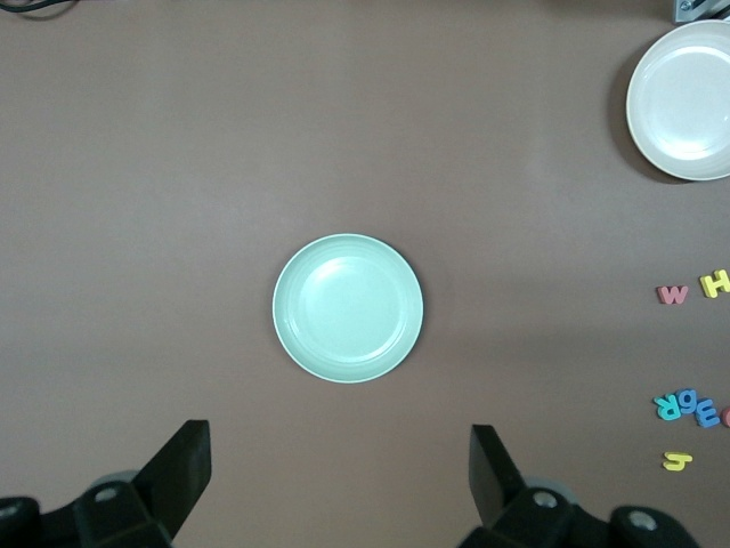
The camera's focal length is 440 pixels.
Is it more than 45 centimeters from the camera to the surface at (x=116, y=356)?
Yes

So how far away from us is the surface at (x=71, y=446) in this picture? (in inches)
About 24.9 inches

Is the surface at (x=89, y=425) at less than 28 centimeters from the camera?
No

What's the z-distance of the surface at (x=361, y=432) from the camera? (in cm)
About 62.3 centimeters

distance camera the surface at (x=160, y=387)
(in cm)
About 62.4 centimeters

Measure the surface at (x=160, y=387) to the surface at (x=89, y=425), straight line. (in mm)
About 120 millimeters

